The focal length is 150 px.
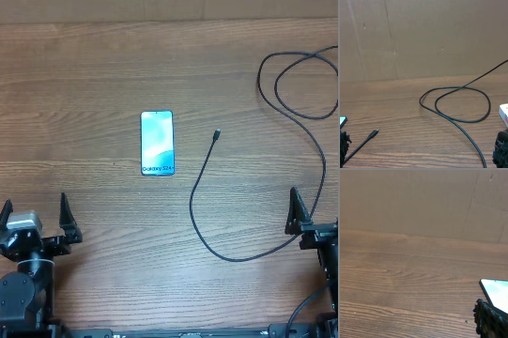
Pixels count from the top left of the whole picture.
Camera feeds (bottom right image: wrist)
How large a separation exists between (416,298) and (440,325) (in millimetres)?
74

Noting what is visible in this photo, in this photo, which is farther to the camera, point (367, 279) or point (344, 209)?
point (344, 209)

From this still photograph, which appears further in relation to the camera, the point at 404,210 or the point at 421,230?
the point at 421,230

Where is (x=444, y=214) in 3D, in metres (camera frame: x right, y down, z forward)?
(0.076, -0.148, 0.584)

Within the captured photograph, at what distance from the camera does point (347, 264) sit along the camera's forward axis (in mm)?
400

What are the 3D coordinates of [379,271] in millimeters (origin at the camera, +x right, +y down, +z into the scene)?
(-118, 46, 388)

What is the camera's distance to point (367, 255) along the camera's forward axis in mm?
451

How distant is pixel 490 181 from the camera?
535 millimetres

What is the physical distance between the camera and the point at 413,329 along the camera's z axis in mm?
261

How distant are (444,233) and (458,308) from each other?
35.9cm

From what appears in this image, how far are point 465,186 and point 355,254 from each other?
0.432 m

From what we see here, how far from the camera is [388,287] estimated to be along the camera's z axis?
343mm

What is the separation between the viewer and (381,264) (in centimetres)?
41.5

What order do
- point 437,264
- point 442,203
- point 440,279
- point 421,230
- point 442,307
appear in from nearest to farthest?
1. point 442,307
2. point 440,279
3. point 437,264
4. point 442,203
5. point 421,230

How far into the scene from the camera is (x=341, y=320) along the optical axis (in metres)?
0.252

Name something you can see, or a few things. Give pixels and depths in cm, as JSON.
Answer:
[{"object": "cardboard wall", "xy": [404, 202], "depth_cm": 55.9}]

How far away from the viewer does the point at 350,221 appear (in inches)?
23.21

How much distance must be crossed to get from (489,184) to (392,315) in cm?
51.7
